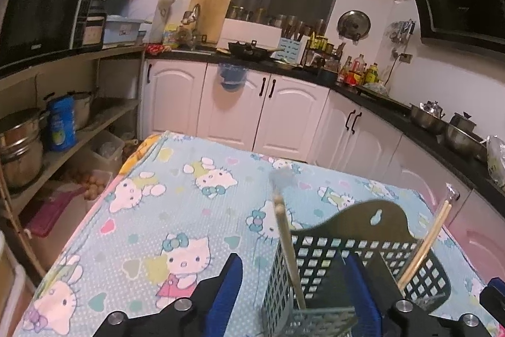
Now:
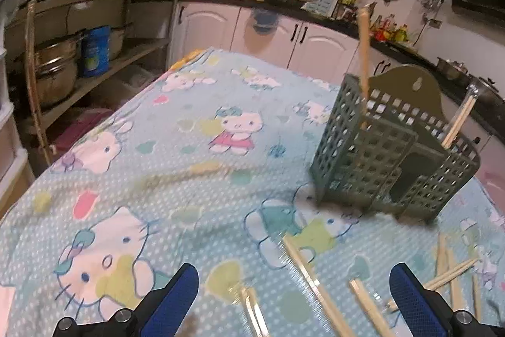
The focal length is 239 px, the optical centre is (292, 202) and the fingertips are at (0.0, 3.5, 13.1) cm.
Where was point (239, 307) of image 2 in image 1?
out of view
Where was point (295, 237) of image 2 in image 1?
out of view
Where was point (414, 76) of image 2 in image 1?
[371, 210]
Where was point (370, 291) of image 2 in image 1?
out of view
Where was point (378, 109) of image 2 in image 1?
[327, 256]
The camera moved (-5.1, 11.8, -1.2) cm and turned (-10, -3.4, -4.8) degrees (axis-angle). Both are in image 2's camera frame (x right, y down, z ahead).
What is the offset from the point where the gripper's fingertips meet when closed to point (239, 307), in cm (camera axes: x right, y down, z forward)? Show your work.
Match in image 1: out of view, so can't triangulate
Depth by eye: about 14.8 cm
Right of the camera: about -3.6 cm
Down from the camera: about 7.1 cm
Offset = (right, down, depth) - fingertips = (-3.6, 7.1, 14.8) - (0.0, 3.5, 13.1) = (-3.6, 3.6, 1.7) cm
Is that point where the fingertips would close? no
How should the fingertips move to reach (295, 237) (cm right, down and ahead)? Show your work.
Match in image 1: out of view, so can't triangulate
Depth by eye: about 20.4 cm
Right of the camera = (x - centre x) * depth / focal length = (295 - 292) * 20.4 / 239 = 0.3 cm
Down from the camera = (y - centre y) * depth / focal length = (237 - 202) * 20.4 / 239 = 3.0 cm
Offset = (right, down, depth) - fingertips = (0.3, 3.0, 20.4) - (0.0, 3.5, 13.1) = (0.3, -0.5, 7.3) cm
Is that point where the fingertips would close? no
